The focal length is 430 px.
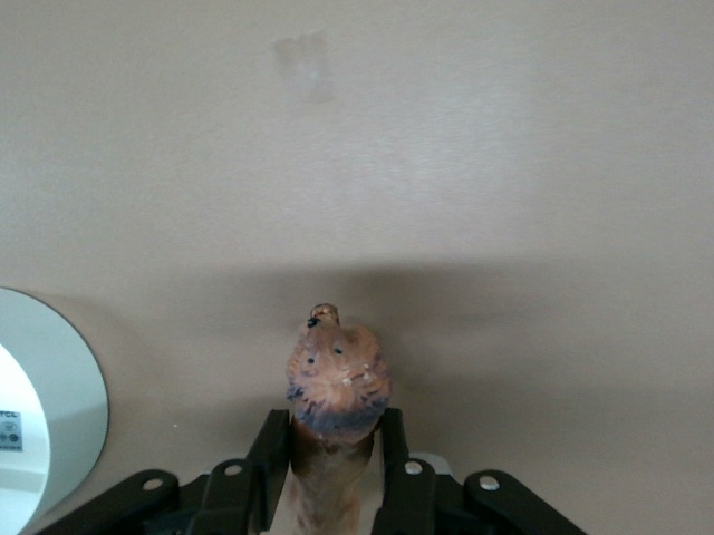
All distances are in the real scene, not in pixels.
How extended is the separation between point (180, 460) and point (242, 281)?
3.78 inches

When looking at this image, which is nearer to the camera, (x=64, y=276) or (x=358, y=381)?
(x=358, y=381)

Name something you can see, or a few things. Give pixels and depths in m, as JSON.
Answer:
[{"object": "lion statue", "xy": [334, 385], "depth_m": 0.130}]

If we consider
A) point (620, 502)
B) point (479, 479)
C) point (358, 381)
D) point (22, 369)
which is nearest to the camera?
point (479, 479)

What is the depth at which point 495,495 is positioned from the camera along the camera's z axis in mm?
104

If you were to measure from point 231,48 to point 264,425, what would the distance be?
15.6cm

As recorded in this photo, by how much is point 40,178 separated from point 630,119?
262mm

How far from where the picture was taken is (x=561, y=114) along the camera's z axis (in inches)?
7.07

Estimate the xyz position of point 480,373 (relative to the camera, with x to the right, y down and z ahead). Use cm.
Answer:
(5.4, 4.6, 19.5)

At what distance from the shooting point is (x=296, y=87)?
0.19 m

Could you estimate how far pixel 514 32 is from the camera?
0.18 metres

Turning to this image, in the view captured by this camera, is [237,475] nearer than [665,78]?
Yes

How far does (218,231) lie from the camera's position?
19.6 cm

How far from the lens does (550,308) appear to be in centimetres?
18.9

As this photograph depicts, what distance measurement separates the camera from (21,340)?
0.18m

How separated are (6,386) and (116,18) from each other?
0.16 m

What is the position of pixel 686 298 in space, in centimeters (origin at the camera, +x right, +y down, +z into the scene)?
(14.1, 1.1, 18.5)

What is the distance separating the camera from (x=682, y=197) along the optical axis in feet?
0.59
